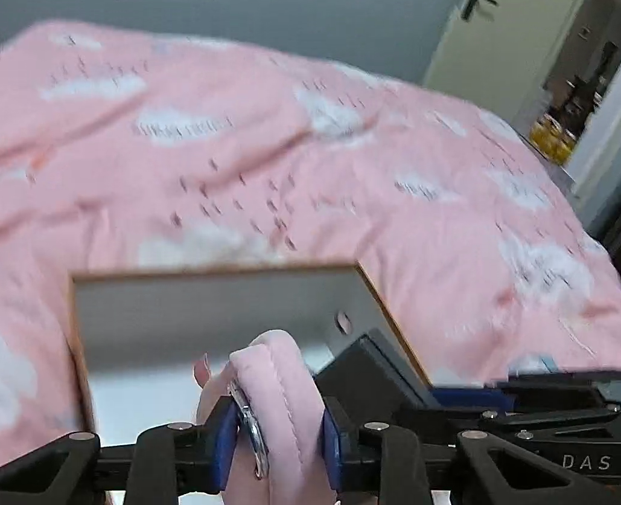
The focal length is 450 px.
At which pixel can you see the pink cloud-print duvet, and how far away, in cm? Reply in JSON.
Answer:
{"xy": [218, 156], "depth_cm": 68.9}

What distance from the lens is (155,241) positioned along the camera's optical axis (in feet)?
1.672

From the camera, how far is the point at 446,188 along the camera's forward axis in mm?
979

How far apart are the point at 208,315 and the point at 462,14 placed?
7.264 ft

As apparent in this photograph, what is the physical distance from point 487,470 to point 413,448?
0.060ft

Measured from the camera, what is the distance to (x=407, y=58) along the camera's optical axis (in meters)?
2.235

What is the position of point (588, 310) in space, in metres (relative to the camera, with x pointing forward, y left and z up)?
(0.654, -0.471, -0.083)

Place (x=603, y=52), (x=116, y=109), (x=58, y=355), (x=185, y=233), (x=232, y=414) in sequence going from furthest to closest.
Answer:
(x=603, y=52) → (x=116, y=109) → (x=185, y=233) → (x=58, y=355) → (x=232, y=414)

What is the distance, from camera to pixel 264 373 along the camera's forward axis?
13.3cm

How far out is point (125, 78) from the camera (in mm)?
824

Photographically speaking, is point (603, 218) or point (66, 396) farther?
point (603, 218)

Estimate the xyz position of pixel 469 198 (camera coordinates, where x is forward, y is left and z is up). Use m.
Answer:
(0.974, -0.359, 0.127)

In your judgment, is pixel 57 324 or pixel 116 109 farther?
pixel 116 109

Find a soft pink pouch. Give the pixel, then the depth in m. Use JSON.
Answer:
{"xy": [279, 415], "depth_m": 0.127}

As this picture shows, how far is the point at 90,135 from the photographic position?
0.678m

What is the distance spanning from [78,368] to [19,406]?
0.200 ft

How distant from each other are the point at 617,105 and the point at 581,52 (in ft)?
5.943

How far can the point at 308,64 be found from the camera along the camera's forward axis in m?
1.232

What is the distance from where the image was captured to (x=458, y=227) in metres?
0.687
